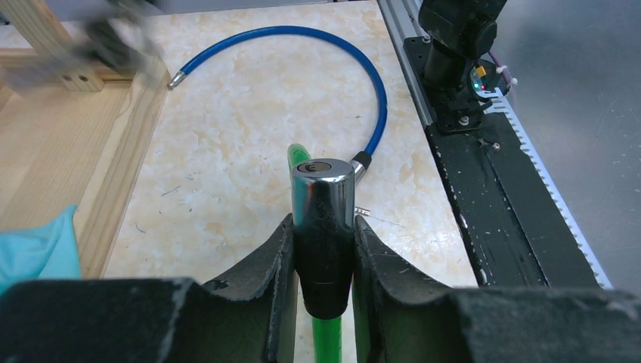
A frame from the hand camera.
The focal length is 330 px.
Q: Please tell me whether the point at (504, 302) or the point at (393, 197) is farther from the camera.
a. the point at (393, 197) b. the point at (504, 302)
A: a. the point at (393, 197)
Q: Please tell me whether the point at (611, 153) or the point at (589, 268) is farther from the camera.
a. the point at (611, 153) b. the point at (589, 268)
A: a. the point at (611, 153)
Q: Please tell me whether the point at (318, 165) or the point at (124, 125) is farther from the camera.
a. the point at (124, 125) b. the point at (318, 165)
A: a. the point at (124, 125)
Q: Say the depth of the point at (536, 152).
a. 25.2 cm b. 42.0 cm
A: b. 42.0 cm
Q: Find the distance between the point at (589, 268) and the point at (393, 197).
a. 21.7 cm b. 36.0 cm c. 13.1 cm
A: a. 21.7 cm
